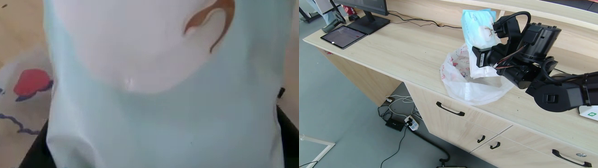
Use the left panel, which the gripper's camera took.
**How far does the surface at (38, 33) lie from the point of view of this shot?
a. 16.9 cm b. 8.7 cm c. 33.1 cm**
c. 33.1 cm

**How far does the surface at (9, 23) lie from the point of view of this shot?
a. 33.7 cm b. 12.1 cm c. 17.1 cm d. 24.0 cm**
a. 33.7 cm

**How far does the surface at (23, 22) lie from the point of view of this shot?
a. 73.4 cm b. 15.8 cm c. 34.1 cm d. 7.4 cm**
c. 34.1 cm

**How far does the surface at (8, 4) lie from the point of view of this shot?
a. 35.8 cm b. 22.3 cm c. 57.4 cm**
a. 35.8 cm

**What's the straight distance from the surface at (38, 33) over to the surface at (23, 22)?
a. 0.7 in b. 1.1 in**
b. 1.1 in

